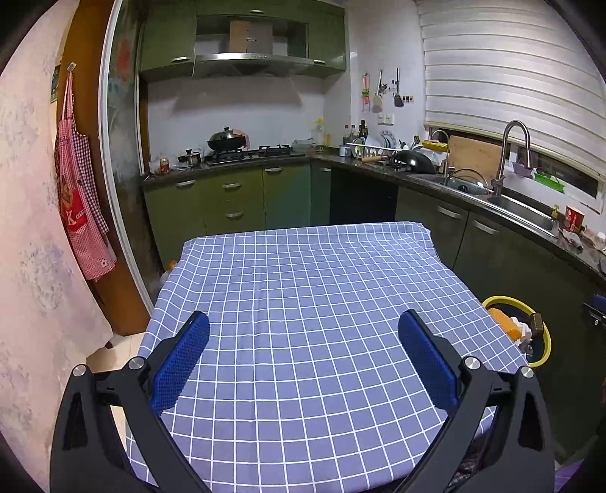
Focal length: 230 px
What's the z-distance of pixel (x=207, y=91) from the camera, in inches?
From the viewpoint of this photo, pixel (x=207, y=91) is 61.7 inches away.
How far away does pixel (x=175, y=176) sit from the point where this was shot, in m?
Looking through the camera, pixel (x=175, y=176) is about 1.341 metres away.
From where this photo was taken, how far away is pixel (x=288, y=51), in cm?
Relative to the camera, pixel (x=288, y=51) sits at a depth of 164.1 centimetres.
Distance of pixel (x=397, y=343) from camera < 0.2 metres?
no
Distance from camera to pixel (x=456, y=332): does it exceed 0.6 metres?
no
